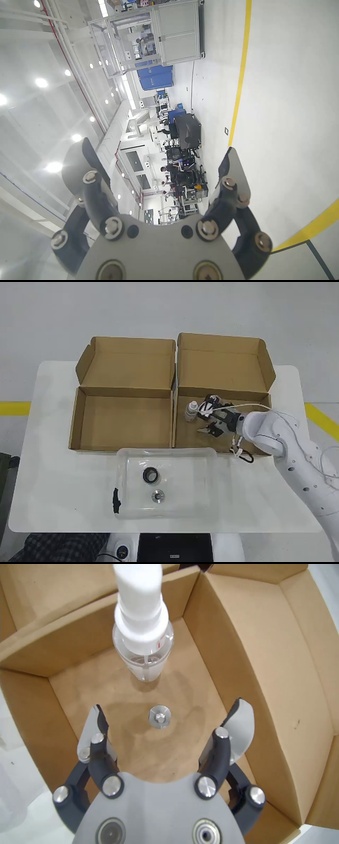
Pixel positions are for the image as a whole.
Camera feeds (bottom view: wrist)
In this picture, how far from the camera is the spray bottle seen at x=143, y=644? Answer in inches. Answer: 2.6 in
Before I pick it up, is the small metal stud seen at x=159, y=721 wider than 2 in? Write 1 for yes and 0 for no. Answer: 0
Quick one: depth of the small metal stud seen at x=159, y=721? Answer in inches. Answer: 7.0 in
